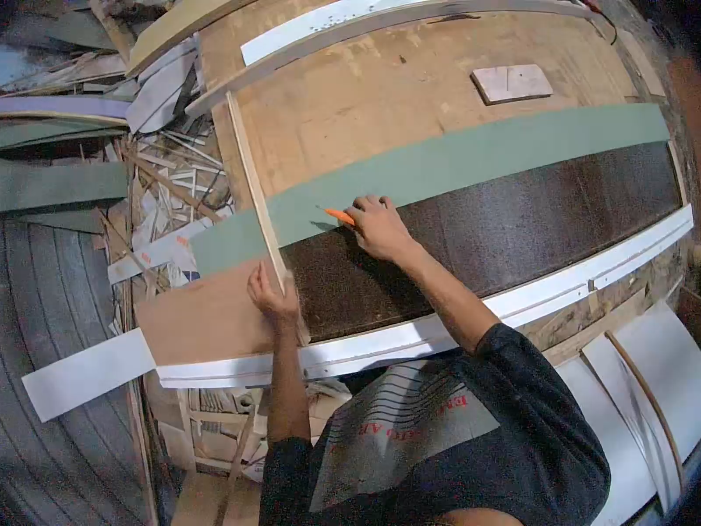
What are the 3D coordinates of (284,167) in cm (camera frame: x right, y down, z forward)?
(-14.4, -21.2, 56.1)

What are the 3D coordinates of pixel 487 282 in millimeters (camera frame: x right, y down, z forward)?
(284, 39, 505)

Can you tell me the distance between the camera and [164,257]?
1.49 m

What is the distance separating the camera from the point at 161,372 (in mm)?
644

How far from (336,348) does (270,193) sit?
36.6cm

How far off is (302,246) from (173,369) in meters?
0.55

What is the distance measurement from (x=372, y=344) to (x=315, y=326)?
134 millimetres

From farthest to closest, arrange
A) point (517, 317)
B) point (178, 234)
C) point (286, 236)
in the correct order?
point (178, 234), point (286, 236), point (517, 317)

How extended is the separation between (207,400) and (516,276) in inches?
77.14

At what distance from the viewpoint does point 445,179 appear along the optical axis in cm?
51.2

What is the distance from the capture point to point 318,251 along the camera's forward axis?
22.02 inches

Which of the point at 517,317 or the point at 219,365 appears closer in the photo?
the point at 517,317

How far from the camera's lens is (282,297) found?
50.7 cm

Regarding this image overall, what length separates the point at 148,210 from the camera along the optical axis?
1.47 m

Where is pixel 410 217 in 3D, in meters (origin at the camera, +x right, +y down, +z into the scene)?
(0.116, -0.087, 0.509)

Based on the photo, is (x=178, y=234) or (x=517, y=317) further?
(x=178, y=234)

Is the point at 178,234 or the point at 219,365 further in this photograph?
the point at 178,234

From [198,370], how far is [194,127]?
1.49 m

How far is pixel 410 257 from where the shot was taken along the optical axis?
1.334ft

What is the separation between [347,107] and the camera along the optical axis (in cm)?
51.8

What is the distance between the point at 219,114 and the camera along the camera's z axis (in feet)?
1.84

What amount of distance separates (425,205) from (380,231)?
0.458 ft

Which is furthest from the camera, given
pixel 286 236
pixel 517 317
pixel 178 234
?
pixel 178 234
